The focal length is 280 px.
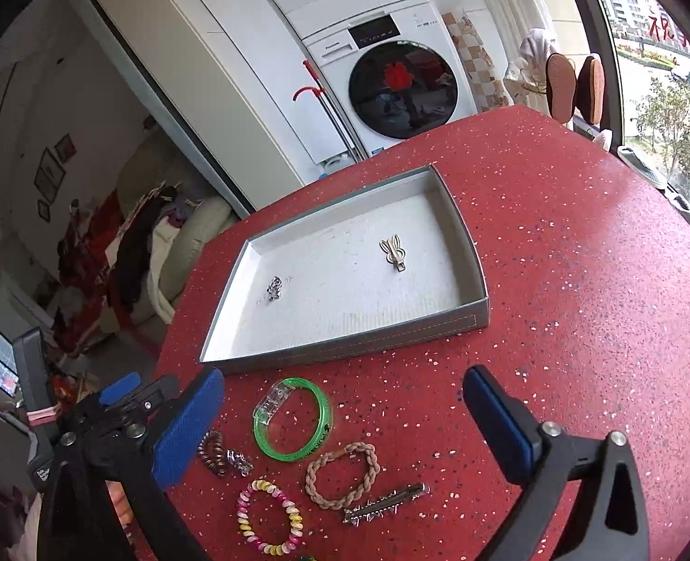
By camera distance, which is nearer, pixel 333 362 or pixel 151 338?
pixel 333 362

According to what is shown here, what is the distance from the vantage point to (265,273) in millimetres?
383

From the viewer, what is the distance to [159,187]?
111.3cm

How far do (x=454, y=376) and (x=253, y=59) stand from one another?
1394 millimetres

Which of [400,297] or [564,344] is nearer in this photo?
[564,344]

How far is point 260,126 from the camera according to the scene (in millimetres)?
922

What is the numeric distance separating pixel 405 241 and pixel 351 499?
245mm

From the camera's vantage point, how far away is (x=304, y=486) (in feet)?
0.570

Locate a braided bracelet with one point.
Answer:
(373,462)

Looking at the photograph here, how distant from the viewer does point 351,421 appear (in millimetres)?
197

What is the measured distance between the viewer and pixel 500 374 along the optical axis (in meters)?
0.167

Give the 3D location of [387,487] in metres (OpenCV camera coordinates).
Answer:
(0.029, 0.138, 0.152)

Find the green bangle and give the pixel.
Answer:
[324,417]

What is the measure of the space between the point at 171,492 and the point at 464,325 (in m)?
0.357

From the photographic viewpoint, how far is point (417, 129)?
116.0cm

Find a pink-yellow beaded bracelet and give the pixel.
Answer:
(294, 517)

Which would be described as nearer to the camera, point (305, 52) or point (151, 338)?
point (305, 52)

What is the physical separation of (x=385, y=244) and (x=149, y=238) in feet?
3.935

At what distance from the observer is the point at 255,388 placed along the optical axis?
0.262 metres

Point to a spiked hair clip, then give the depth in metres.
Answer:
(386, 503), 0.138 metres

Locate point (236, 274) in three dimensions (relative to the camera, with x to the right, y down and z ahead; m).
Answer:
(-0.149, -0.009, 0.372)
